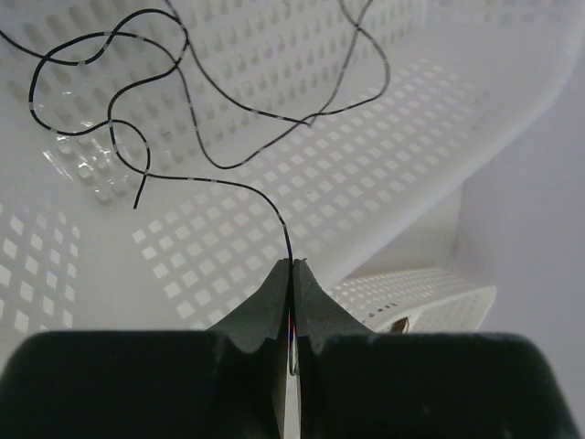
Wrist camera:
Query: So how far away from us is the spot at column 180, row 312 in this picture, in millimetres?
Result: about 177 millimetres
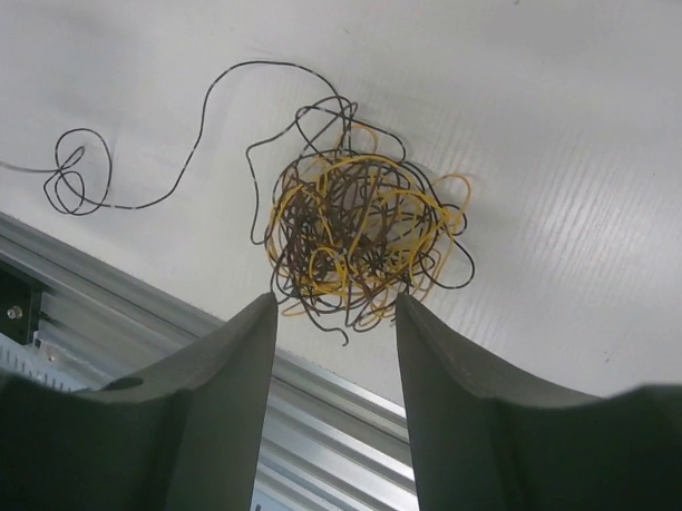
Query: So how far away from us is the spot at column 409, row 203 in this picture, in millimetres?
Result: about 272 millimetres
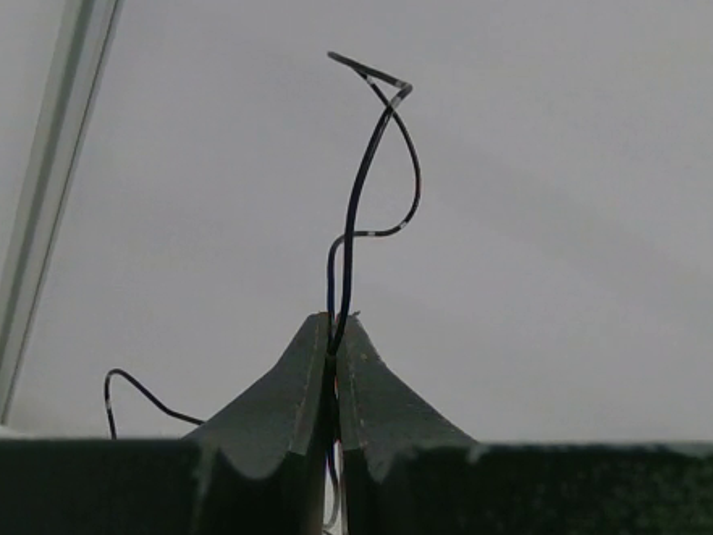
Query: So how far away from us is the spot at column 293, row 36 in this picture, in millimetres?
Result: about 474 millimetres
